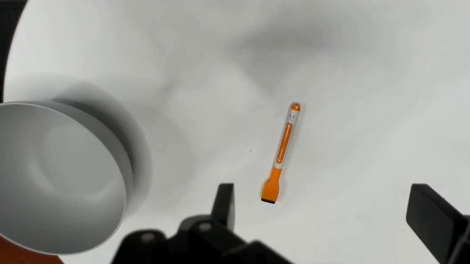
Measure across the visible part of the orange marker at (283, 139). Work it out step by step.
True span: about 12.2 cm
Edge pixels: (267, 202), (294, 102)
Span in pixels = sqrt((294 - 267)^2 + (202 - 102)^2) = 104 px
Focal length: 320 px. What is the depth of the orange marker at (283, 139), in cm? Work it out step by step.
Distance from the camera = focal length * true span / span in pixels = 320 * 12.2 / 104 = 37.5 cm
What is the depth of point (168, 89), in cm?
34.7
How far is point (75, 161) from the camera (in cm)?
36.5
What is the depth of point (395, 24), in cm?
31.6
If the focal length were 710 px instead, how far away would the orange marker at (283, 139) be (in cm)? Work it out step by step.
Distance from the camera = focal length * true span / span in pixels = 710 * 12.2 / 104 = 83.3 cm
